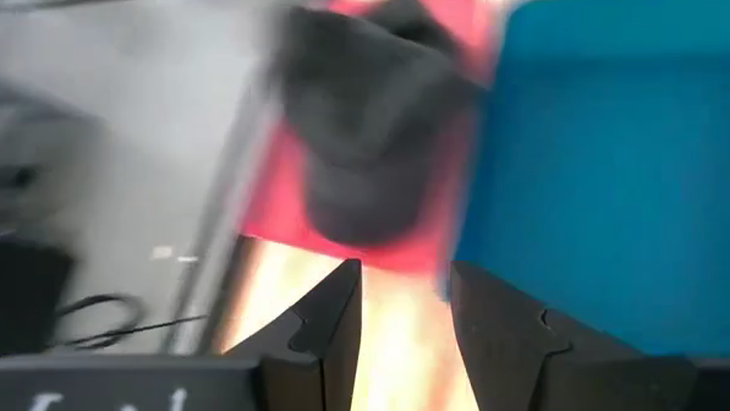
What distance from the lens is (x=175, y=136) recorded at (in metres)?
2.053

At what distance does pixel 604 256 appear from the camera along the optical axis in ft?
0.959

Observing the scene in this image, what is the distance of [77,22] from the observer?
2.951 meters

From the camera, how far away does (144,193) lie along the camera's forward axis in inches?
79.45

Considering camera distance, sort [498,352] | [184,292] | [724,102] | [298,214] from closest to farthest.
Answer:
[498,352], [724,102], [298,214], [184,292]

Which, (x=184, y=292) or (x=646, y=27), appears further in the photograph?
(x=184, y=292)

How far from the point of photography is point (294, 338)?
0.209 feet

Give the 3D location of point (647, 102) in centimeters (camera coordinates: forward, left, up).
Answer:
(31.0, -22.5, 8.2)

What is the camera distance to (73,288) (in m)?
2.034

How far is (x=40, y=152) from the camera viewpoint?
2.599 meters

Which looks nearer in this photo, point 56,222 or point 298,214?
point 298,214

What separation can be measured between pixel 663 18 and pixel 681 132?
0.283 ft

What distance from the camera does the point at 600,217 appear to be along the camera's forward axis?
11.86 inches

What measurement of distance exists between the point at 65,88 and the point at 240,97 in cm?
167.3

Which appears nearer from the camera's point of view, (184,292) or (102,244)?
(184,292)

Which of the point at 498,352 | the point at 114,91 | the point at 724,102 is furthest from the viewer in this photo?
the point at 114,91

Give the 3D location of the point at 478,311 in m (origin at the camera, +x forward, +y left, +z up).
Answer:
(0.081, -0.024, -0.022)

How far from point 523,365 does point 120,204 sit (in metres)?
2.396

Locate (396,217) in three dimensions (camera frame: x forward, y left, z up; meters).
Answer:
(0.333, -0.027, -0.010)

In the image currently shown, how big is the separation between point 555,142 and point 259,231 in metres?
0.276

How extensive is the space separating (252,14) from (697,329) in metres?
2.284

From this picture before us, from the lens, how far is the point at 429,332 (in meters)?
0.333

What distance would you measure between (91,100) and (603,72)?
2996 mm
